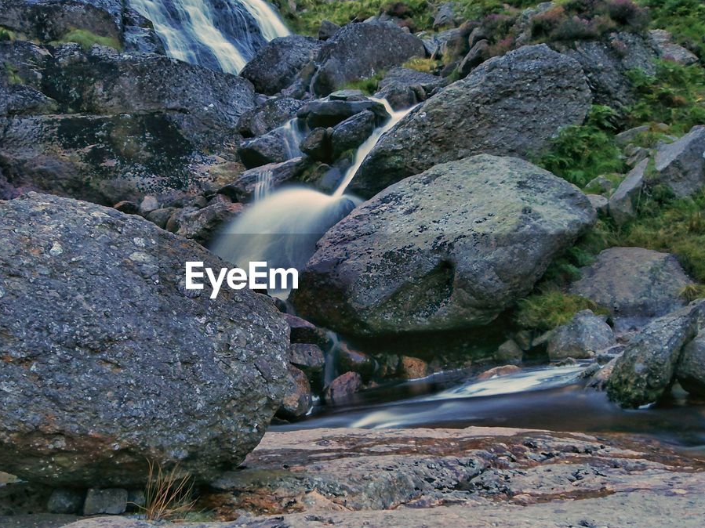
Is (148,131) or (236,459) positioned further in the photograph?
(148,131)

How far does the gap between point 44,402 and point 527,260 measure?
910 cm

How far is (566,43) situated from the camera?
17.4m

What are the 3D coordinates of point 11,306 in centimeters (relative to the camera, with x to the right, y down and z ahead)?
(-202, 25, 434)

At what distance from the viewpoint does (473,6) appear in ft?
91.1

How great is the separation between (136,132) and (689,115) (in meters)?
12.9

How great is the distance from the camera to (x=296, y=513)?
181 inches

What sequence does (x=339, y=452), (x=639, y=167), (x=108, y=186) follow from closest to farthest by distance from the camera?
(x=339, y=452), (x=639, y=167), (x=108, y=186)

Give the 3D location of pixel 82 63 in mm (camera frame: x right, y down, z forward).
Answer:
(-7360, -5466, 20219)

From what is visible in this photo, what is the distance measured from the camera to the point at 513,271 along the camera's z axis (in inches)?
473

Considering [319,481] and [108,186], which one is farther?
[108,186]

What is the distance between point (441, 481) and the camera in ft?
18.0

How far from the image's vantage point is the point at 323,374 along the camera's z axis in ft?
39.0

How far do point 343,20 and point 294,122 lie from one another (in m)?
15.3

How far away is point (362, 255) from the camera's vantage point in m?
12.8

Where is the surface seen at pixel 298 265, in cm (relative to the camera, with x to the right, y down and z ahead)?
(-108, 2, 1488)

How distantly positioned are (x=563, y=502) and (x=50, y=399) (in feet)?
10.5

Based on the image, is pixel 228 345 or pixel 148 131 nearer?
pixel 228 345

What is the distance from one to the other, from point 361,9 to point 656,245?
23.7 m

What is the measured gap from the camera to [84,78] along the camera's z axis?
20.1m

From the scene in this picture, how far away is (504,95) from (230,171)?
7510 millimetres

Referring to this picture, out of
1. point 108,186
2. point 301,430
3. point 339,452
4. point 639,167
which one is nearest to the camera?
point 339,452

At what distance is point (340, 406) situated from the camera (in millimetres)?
10854
